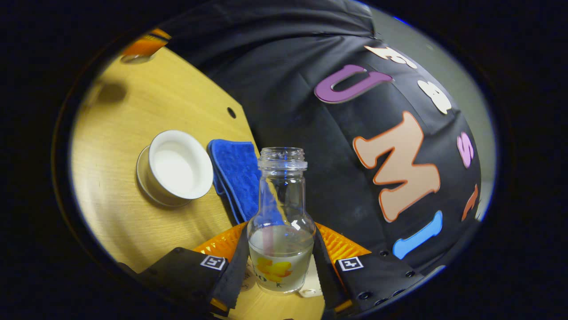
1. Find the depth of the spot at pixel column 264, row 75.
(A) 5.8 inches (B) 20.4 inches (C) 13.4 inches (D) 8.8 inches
(B) 20.4 inches
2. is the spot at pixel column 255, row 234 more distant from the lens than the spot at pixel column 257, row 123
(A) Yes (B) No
(B) No
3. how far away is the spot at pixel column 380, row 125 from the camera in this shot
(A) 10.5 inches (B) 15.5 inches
(B) 15.5 inches
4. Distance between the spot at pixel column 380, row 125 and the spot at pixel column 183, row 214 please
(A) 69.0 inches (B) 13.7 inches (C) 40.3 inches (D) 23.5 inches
(D) 23.5 inches
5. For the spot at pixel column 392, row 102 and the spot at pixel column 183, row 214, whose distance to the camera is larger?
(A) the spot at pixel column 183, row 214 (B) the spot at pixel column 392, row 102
(B) the spot at pixel column 392, row 102
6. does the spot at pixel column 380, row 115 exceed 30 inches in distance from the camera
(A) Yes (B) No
(B) No
